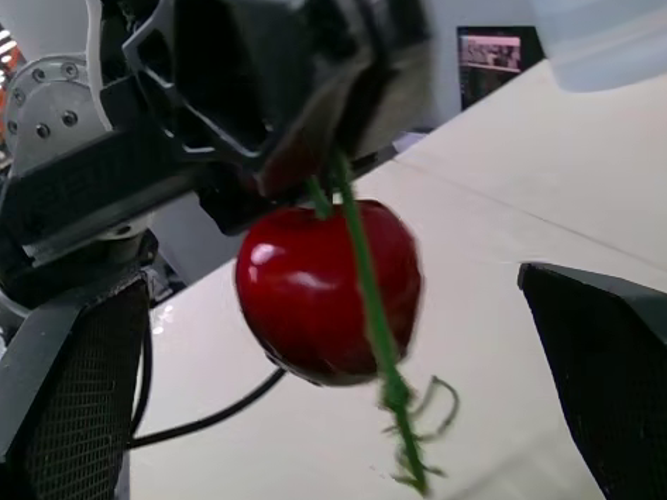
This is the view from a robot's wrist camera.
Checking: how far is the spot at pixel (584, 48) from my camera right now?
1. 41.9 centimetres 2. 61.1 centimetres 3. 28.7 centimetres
2
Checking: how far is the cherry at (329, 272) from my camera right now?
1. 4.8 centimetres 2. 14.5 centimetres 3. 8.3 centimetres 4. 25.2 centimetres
3
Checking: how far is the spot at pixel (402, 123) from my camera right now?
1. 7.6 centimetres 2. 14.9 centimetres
1
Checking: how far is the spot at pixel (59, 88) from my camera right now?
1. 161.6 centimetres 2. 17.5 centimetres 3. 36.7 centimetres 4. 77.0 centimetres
2
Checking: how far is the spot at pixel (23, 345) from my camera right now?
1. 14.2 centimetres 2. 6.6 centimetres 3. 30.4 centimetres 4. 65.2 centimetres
2
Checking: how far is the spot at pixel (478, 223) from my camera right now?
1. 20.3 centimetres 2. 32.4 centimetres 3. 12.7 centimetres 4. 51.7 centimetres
4
